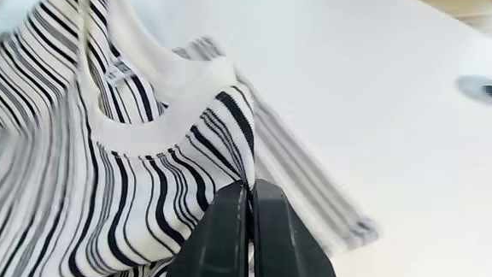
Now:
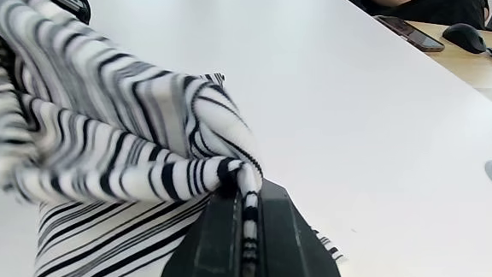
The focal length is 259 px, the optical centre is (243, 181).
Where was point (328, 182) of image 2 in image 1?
[314, 114]
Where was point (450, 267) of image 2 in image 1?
[420, 163]
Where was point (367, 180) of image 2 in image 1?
[349, 109]
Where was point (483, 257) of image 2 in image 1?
[450, 153]
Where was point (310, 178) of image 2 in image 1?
[298, 113]
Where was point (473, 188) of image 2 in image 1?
[446, 102]
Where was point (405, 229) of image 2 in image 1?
[381, 141]
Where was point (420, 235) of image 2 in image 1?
[394, 143]
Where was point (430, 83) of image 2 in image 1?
[410, 19]
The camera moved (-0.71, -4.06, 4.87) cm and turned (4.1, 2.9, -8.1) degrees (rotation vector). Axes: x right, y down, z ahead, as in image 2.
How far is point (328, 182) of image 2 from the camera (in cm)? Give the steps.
In image 1: (314, 114)
Lens distortion: small
Without the rotation = (314, 114) rotated by (-4.1, -2.9, 8.1) degrees = (306, 144)
Shift in y = 144 - 182 = -38 px
Pixels from centre = 144 - 181 = -37 px
Depth = (focal length * move down - pixels from centre * move ahead) / shift = (259 * (-4.06) - (-37) * 4.87) / (-38) = (-1051.54 - (-180.19)) / (-38) = -871.35 / (-38) = 22.9 cm
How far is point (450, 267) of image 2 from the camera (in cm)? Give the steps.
In image 1: (420, 163)
Lens distortion: small
Without the rotation = (420, 163) rotated by (-4.1, -2.9, 8.1) degrees = (401, 205)
Shift in y = 205 - 267 = -62 px
Pixels from centre = 205 - 181 = 24 px
Depth = (focal length * move down - pixels from centre * move ahead) / shift = (259 * (-4.06) - 24 * 4.87) / (-62) = (-1051.54 - 116.88) / (-62) = -1168.42 / (-62) = 18.8 cm
